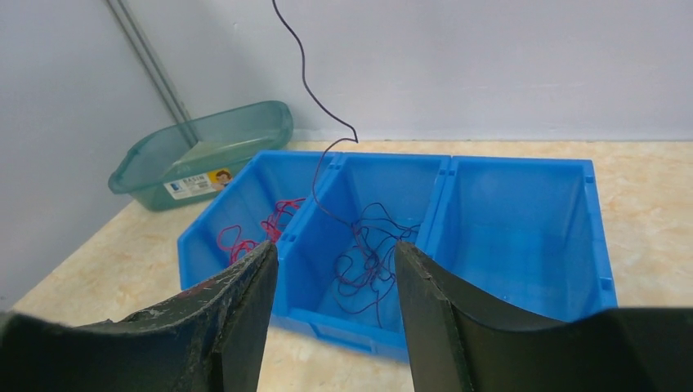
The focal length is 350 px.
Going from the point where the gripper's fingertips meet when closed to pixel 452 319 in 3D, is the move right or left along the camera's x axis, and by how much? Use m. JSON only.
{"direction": "right", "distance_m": 0.027}

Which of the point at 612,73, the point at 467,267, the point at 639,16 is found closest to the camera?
the point at 467,267

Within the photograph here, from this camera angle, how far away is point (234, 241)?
0.52 metres

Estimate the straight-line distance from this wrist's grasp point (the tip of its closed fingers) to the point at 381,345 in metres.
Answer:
0.24

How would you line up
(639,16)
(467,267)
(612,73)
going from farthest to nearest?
(612,73), (639,16), (467,267)

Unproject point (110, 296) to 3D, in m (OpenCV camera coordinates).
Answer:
(-0.374, 0.156, 0.554)

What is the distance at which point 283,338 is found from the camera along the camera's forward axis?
1.411 feet

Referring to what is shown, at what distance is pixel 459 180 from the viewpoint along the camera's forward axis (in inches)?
17.54

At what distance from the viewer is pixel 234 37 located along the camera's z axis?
0.73m

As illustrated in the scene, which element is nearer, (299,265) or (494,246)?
(299,265)

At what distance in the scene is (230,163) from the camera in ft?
2.10

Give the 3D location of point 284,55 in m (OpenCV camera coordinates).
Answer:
(-0.127, -0.292, 0.722)

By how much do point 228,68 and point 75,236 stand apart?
0.47 m

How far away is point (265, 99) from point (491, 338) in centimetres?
82.1

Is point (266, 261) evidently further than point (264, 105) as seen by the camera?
No

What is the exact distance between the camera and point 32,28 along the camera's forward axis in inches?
24.84

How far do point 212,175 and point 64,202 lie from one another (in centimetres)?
31.6

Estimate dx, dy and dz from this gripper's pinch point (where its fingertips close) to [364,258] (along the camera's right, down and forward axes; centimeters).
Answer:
(2.9, 6.3, 34.3)

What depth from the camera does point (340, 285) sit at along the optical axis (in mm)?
467

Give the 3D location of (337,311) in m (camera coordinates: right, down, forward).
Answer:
(-0.011, 0.140, 0.439)

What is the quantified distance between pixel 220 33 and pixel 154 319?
796 millimetres

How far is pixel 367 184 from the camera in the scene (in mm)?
516

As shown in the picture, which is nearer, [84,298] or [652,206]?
[652,206]

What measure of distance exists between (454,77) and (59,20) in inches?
29.65

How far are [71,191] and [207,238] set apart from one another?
43.4 centimetres

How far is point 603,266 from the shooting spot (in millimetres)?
288

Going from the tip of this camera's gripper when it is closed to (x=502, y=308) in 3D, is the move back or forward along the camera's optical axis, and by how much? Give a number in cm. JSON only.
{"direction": "back", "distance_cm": 7.0}
